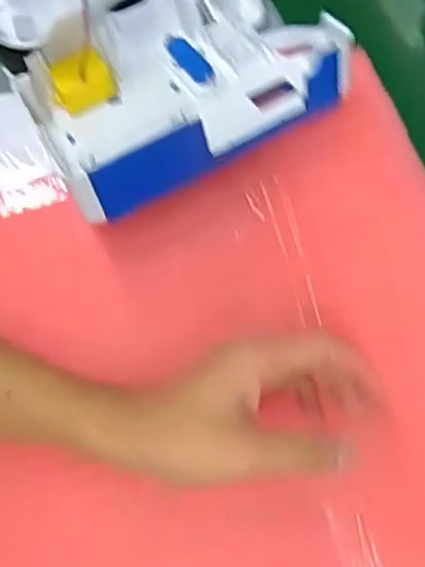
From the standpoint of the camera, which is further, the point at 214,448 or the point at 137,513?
the point at 137,513

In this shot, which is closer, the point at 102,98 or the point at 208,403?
the point at 208,403

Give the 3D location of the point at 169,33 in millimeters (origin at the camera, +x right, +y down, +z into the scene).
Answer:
(-29, -173, 434)

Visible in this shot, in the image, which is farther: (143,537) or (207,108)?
(207,108)

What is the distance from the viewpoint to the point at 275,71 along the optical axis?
0.408 meters

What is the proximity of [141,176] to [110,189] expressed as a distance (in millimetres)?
18

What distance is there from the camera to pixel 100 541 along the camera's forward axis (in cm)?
36.9

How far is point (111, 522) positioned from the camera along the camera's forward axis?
1.219 feet

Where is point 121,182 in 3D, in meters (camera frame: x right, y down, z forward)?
(-0.050, -0.055, 0.349)

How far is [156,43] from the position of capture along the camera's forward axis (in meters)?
0.432

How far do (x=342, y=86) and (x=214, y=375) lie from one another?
7.32 inches

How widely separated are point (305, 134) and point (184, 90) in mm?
82

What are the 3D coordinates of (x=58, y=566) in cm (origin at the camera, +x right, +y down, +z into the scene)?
(-8.5, 15.3, 36.3)

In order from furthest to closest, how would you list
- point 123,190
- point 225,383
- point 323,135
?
1. point 323,135
2. point 123,190
3. point 225,383

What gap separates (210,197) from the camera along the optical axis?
16.01 inches

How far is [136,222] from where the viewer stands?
40.7cm

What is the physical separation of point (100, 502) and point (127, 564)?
0.114 ft

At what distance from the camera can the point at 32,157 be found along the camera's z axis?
16.66 inches

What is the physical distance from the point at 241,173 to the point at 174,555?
0.225 meters

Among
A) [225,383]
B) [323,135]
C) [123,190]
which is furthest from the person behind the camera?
[323,135]

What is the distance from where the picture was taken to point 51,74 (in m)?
0.406

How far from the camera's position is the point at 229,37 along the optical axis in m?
0.424

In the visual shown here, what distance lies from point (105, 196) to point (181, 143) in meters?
0.051
